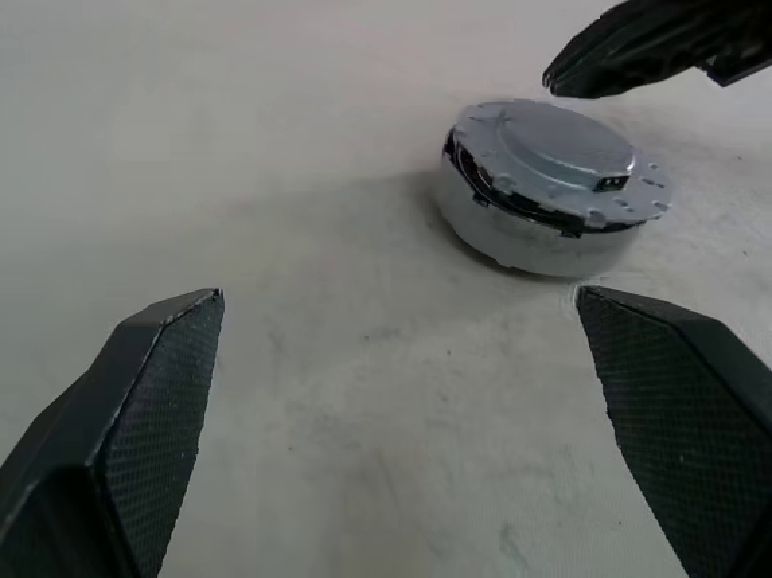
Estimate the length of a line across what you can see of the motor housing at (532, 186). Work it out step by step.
Physical span ≈ 8.6 cm
Opposite edges: (441, 154), (642, 226)
Apparent span = √((642 − 441)² + (226 − 154)²) = 214 px
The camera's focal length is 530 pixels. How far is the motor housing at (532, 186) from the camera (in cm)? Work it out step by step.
Depth = focal length × physical span ÷ apparent span = 530 × 8.6 ÷ 214 = 21.3 cm
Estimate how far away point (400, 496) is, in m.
0.156
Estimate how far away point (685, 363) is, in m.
0.071
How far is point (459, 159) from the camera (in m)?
0.227
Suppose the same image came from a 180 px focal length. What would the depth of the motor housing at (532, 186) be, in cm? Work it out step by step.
Depth = focal length × physical span ÷ apparent span = 180 × 8.6 ÷ 214 = 7.2 cm
